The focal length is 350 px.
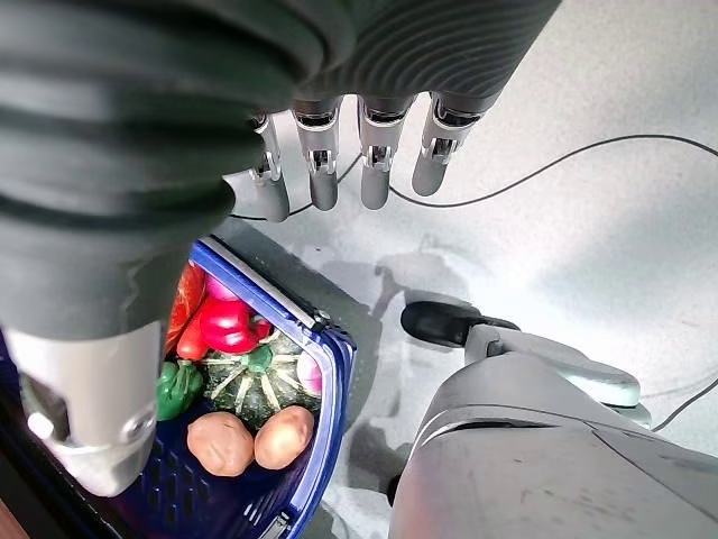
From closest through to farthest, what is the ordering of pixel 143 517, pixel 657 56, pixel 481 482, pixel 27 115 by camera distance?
pixel 27 115 < pixel 481 482 < pixel 143 517 < pixel 657 56

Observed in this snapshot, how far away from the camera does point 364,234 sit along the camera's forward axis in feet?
2.136

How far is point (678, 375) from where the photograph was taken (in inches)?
21.90

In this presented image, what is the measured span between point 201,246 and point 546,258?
0.531m

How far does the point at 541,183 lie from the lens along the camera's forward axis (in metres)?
0.594

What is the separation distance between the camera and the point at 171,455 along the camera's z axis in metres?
0.476

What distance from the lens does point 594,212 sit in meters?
0.578

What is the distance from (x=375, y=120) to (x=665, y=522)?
0.556 ft

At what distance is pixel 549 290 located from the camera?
0.590 m

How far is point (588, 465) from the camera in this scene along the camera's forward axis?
5.98 inches

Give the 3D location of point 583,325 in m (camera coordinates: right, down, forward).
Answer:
(0.390, 0.064, 0.581)

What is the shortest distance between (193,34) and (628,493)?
0.612 ft

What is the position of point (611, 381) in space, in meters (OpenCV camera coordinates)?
(0.241, 0.086, 0.321)

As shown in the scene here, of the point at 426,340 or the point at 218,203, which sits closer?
the point at 218,203

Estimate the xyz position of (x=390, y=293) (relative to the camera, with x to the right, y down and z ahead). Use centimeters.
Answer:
(8.8, 1.5, 63.8)

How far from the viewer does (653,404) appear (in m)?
0.563

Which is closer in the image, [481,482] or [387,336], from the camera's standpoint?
[481,482]

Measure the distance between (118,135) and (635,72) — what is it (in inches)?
30.99

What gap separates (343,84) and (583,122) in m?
0.679

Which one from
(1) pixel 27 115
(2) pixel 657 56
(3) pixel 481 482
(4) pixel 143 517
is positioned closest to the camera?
(1) pixel 27 115

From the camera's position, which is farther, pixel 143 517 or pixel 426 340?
pixel 426 340

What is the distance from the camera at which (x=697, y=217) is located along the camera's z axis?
0.550m

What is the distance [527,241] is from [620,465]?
1.665ft
